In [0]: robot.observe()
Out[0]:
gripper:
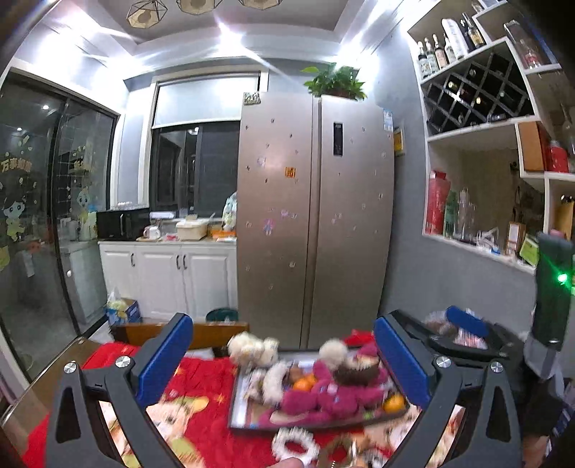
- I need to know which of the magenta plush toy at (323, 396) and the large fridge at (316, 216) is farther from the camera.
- the large fridge
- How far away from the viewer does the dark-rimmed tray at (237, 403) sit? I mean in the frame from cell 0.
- 32.0 cm
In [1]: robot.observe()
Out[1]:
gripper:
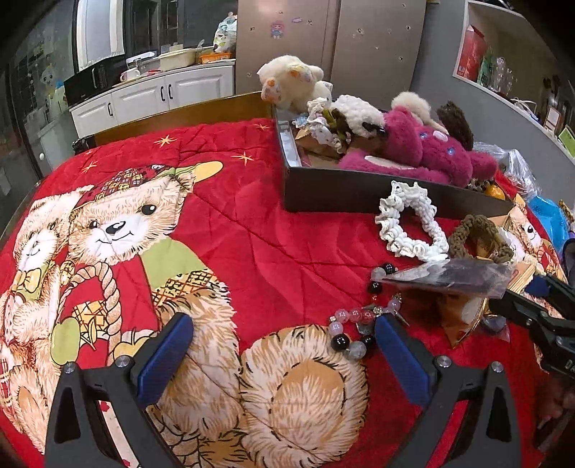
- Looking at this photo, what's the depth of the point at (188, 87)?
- 103.4 cm
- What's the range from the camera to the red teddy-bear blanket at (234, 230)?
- 15.1 cm
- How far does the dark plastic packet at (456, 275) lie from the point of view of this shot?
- 9.0 cm
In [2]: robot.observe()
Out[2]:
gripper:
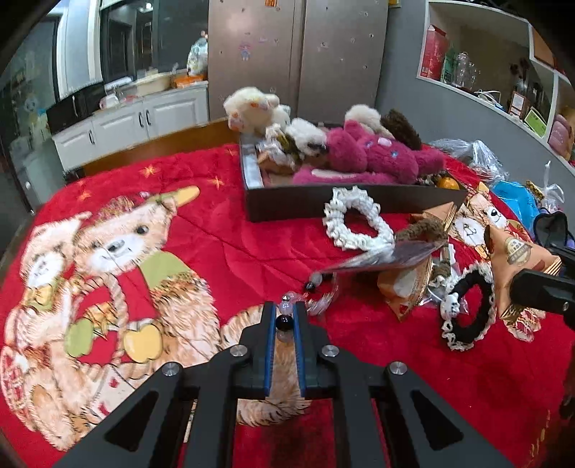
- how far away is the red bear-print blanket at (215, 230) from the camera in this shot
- 20.0 cm
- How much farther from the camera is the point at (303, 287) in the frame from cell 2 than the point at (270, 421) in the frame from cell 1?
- 8.3 cm
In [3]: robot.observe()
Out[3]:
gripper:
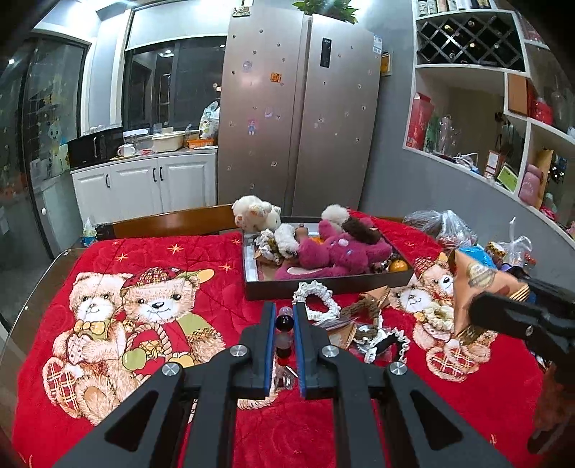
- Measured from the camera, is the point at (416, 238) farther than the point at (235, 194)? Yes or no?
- no
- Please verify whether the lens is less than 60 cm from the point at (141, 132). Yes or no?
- no
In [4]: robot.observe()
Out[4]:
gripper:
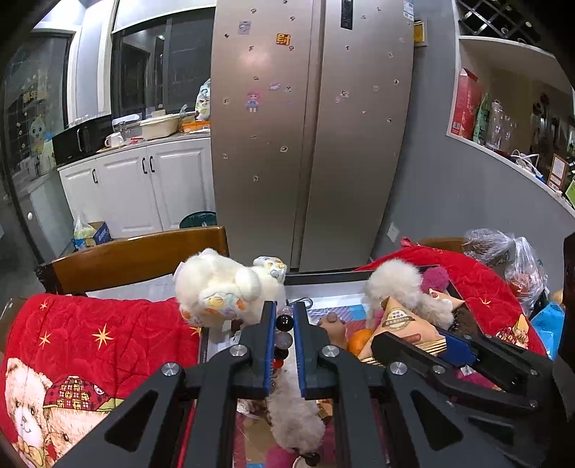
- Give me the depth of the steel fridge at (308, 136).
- 85.2 cm
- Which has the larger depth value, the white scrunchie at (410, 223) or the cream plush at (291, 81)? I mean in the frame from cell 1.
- the cream plush
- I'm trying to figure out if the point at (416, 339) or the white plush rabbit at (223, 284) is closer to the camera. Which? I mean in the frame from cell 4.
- the point at (416, 339)
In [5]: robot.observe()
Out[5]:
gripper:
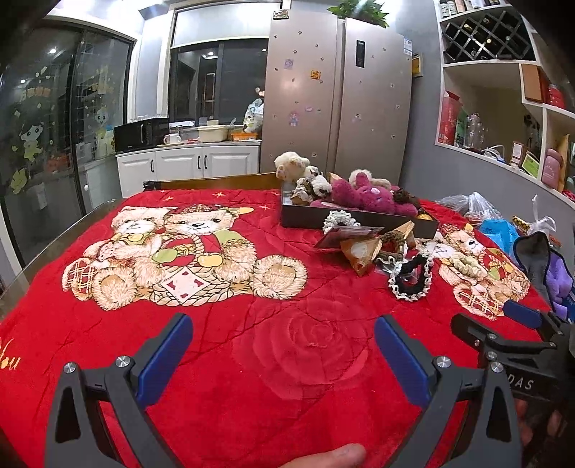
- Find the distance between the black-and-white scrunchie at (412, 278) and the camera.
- 25.9 cm
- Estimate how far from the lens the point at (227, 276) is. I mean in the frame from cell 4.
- 15.8 cm
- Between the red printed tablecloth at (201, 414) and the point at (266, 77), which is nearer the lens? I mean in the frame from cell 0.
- the red printed tablecloth at (201, 414)
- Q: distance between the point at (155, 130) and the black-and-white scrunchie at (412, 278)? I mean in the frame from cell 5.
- 202.2 cm
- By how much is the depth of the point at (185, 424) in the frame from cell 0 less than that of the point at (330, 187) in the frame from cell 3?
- 103.4 cm
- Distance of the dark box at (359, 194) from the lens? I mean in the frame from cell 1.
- 15.4 cm
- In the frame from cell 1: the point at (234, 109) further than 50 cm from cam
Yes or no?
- no
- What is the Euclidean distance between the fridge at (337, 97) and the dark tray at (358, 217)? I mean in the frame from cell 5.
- 105.7 cm
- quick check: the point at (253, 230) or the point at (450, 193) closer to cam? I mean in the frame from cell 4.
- the point at (450, 193)
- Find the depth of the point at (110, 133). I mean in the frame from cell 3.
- 116.4 cm
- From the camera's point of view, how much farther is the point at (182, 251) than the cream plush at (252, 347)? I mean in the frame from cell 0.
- 118.3 cm
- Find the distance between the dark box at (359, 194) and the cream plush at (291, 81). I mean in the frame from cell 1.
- 15.4 cm
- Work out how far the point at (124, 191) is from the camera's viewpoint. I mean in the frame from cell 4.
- 120.2 cm
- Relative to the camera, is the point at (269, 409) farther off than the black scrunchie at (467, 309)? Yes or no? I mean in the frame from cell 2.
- no
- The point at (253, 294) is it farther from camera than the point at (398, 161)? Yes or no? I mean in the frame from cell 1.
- no
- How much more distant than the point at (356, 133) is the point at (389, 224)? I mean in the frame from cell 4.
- 32.5 cm
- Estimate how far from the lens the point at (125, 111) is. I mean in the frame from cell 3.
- 136.9 cm
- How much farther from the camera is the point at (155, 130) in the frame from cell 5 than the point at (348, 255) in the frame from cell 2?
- 126.7 cm
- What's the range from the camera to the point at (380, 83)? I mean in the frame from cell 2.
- 92.7 cm
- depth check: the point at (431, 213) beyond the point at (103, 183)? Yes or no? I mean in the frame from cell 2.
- no
